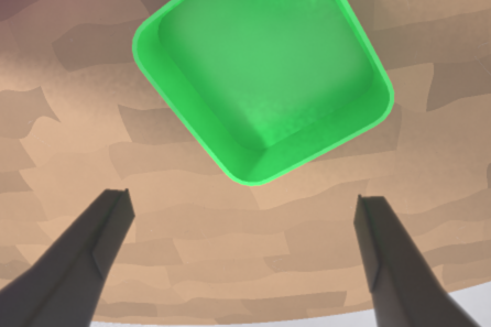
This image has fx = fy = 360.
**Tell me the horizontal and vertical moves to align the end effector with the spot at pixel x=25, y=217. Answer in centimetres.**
left: 26.2 cm, down: 16.1 cm

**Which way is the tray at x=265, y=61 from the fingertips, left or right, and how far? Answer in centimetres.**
right: 0.1 cm

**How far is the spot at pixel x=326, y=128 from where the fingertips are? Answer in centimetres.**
~15.1 cm

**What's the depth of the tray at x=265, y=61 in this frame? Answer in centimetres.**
~23.3 cm

